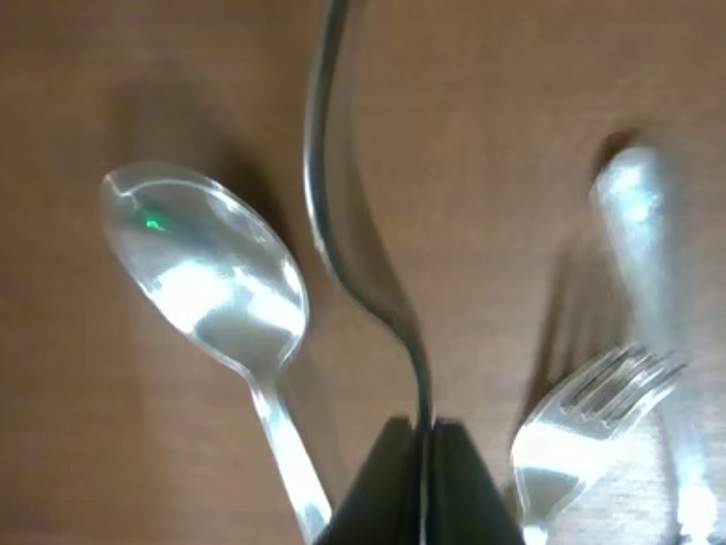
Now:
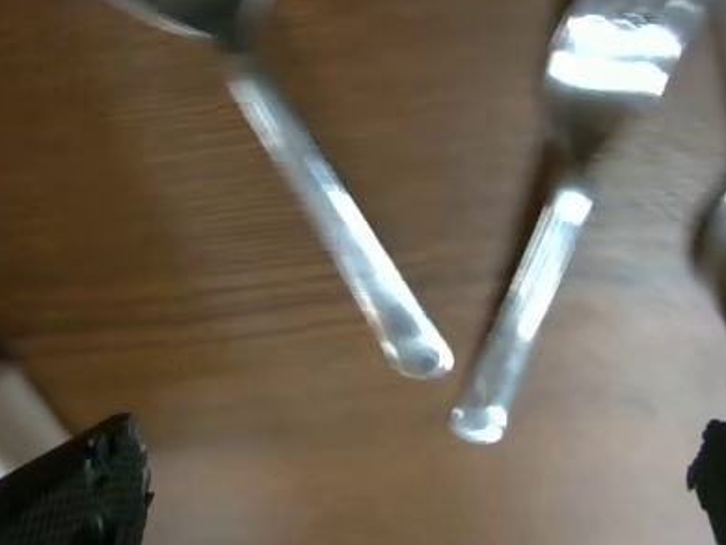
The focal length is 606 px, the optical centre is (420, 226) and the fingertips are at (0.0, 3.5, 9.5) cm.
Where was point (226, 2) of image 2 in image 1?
[266, 354]
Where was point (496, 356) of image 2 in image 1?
out of view
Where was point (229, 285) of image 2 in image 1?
out of view
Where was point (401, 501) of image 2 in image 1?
out of view
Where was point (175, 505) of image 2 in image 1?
out of view
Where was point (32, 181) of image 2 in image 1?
[67, 443]
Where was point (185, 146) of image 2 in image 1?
[205, 440]
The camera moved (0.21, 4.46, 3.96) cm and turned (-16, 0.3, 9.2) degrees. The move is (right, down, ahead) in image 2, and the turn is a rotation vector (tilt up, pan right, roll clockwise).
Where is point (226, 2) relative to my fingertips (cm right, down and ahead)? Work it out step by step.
Same point in image 1: (266, 354)
Lens distortion: small
With the camera's turn undone = (266, 354) rotated by (16, -0.3, -9.2) degrees = (275, 206)
Disparity in y = 206 - 2 = 204 px
Pixels from centre = 206 - 226 = -20 px
Depth = (focal length × move down - pixels from centre × move ahead) / disparity = (606 × 4.46 - (-20) × 3.96) / 204 = (2702.76 - (-79.2)) / 204 = 2781.96 / 204 = 13.6 cm
Right of the camera = (x - centre x) × depth / focal length = (226 - 420) × 13.6 / 606 = -4.4 cm
Down from the camera = (y - centre y) × depth / focal length = (2 - 226) × 13.6 / 606 = -5.0 cm
From the fingertips = (right, down, depth) - fingertips = (-4.4, -5.0, 13.6) - (0.0, 3.5, 9.5) = (-4.4, -8.5, 4.1) cm
Between the fingers? no
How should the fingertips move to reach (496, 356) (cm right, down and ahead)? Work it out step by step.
Same point in image 1: out of view, so can't triangulate
Estimated depth ≈ 20.9 cm
Right of the camera = (x - centre x) × depth / focal length = (496 - 420) × 20.9 / 606 = 2.6 cm
Down from the camera = (y - centre y) × depth / focal length = (356 - 226) × 20.9 / 606 = 4.5 cm
From the fingertips = (right, down, depth) - fingertips = (2.6, 4.5, 20.9) - (0.0, 3.5, 9.5) = (2.6, 1.0, 11.4) cm
Between the fingers? no
